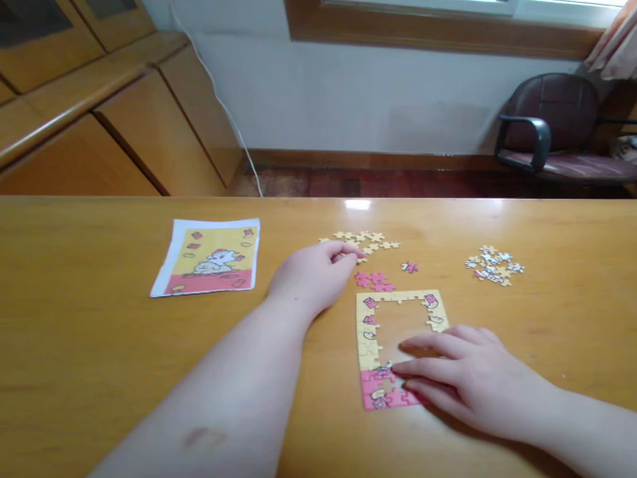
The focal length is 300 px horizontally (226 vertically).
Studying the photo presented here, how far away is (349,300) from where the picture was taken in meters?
0.338

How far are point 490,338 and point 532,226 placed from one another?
0.969 ft

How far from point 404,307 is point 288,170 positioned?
68.26 inches

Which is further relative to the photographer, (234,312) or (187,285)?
(187,285)

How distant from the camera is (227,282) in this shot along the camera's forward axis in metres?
0.379

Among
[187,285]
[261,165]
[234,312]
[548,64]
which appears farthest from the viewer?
[261,165]

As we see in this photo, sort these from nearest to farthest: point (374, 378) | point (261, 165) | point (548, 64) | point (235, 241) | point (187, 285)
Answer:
point (374, 378) < point (187, 285) < point (235, 241) < point (548, 64) < point (261, 165)

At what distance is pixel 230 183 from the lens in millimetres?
1665

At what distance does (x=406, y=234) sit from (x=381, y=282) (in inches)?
4.53

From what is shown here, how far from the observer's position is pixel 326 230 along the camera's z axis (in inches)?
17.16

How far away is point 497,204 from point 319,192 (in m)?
1.322

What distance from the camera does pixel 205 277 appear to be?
1.278ft

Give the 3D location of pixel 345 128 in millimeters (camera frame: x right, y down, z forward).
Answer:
(152, -766, 1615)

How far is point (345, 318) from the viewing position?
322 mm

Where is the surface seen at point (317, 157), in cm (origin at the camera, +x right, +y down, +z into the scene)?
(1.0, -65.4, 189.2)

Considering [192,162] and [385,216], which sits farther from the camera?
[192,162]

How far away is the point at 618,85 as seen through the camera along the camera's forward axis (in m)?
1.164

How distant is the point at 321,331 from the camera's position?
12.52 inches

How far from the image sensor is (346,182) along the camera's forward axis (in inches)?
69.26

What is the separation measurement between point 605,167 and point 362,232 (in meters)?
1.387

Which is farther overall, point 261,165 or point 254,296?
point 261,165

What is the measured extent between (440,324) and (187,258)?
32.8cm

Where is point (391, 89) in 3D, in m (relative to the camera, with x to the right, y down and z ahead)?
(0.359, -0.953, 1.446)
